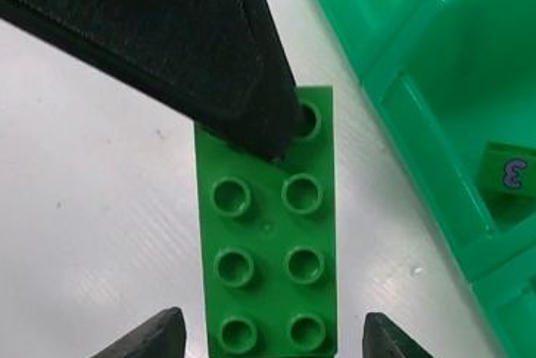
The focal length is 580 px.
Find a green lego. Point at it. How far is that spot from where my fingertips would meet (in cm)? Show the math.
Where the fingertips would meet: at (270, 325), depth ~ 14.9 cm
Green lego: at (268, 264), depth ~ 13.2 cm
Ahead = object depth - fingertip depth = 13.2 - 14.9 = -1.7 cm
Right of the fingertips ~ 0.0 cm
Down from the fingertips ~ -1.6 cm
Straight-line distance = sqrt(ahead**2 + right**2 + down**2) = sqrt((-1.7)**2 + 0.0**2 + (-1.6)**2) = 2.3 cm
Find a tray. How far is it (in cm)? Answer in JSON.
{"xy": [398, 36], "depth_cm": 27.5}
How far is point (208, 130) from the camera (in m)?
0.118
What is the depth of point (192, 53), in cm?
11.1
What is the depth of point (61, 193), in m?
0.359
